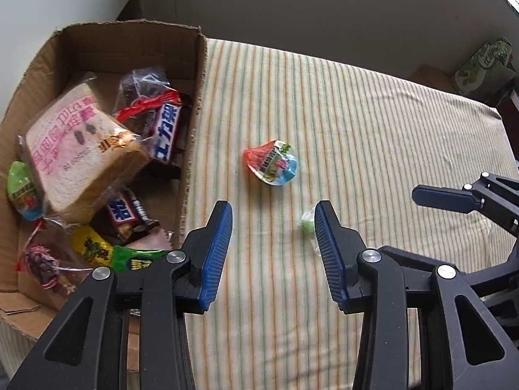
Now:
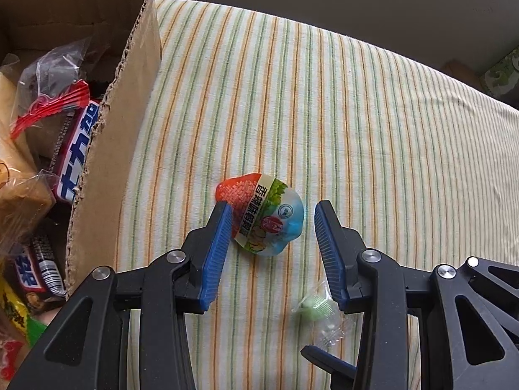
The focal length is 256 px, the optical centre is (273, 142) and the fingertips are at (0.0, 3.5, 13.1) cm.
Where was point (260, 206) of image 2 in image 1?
[274, 156]
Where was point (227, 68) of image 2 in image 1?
[243, 83]
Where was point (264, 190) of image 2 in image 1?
[274, 146]
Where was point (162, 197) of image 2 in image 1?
[211, 160]
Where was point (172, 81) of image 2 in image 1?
[209, 92]
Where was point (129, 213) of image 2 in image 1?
[191, 171]
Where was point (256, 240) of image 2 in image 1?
[270, 173]
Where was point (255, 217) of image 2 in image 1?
[272, 160]
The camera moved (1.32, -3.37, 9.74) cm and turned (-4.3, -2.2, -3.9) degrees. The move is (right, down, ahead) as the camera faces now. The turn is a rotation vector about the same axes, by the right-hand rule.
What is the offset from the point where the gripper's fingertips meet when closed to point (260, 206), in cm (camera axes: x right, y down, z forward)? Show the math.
Same point in image 1: (274, 156)
Lens distortion: small
Corrected for the turn = (274, 156) rotated by (4.3, 2.2, 3.9) degrees = (284, 137)
Shift in y = 137 − 206 = -69 px
Pixels from centre = 137 − 142 = -5 px
Depth = (focal length × move down − pixels from centre × move ahead) ÷ shift = (256 × (-3.37) − (-5) × 9.74) ÷ (-69) = (-862.72 − (-48.7)) ÷ (-69) = -814.02 ÷ (-69) = 11.8 cm
Right of the camera = (x − centre x) × depth ÷ focal length = (260 − 273) × 11.8 ÷ 256 = -0.6 cm
Down from the camera = (y − centre y) × depth ÷ focal length = (206 − 142) × 11.8 ÷ 256 = 3.0 cm
Offset = (right, down, depth) − fingertips = (-0.6, 3.0, 11.8) − (0.0, 3.5, 13.1) = (-0.6, -0.5, -1.3) cm
Is that point where the fingertips would close? yes
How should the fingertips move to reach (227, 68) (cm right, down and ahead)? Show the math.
Same point in image 1: (243, 83)
Lens distortion: small
Corrected for the turn = (243, 83) rotated by (4.3, 2.2, 3.9) degrees = (257, 61)
Shift in x = 257 − 227 = 30 px
Pixels from centre = 257 − 273 = -16 px
Depth = (focal length × move right − pixels from centre × move ahead) ÷ shift = (256 × 1.32 − (-16) × 9.74) ÷ 30 = (337.92 − (-155.84)) ÷ 30 = 493.76 ÷ 30 = 16.5 cm
Right of the camera ≈ -3.1 cm
Down from the camera ≈ -5.0 cm
Offset = (right, down, depth) − fingertips = (-3.1, -5.0, 16.5) − (0.0, 3.5, 13.1) = (-3.1, -8.5, 3.4) cm
Is that point where the fingertips would close? no
